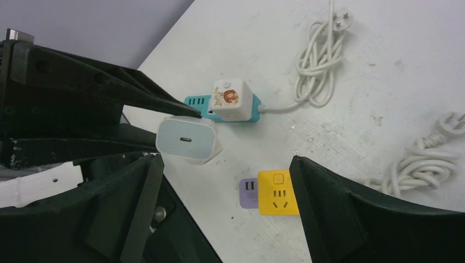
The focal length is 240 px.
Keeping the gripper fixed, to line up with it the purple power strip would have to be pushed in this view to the left.
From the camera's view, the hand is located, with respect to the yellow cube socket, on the left.
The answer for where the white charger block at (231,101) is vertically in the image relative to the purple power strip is up.
